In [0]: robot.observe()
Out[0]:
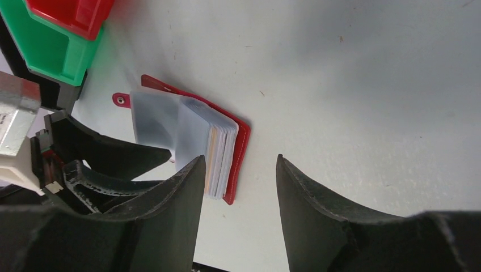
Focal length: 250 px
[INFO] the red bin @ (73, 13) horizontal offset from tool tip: Left by 0.207 m
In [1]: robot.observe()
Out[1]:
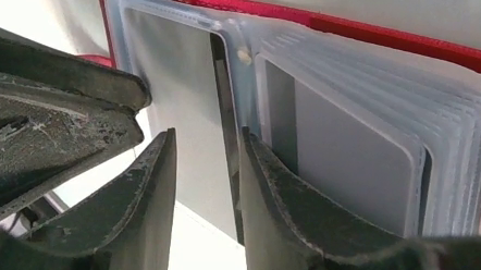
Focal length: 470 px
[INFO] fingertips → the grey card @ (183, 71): 0.026 m
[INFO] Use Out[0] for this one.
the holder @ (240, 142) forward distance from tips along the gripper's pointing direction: 0.066 m
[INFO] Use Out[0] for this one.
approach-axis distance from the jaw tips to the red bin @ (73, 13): 0.226 m
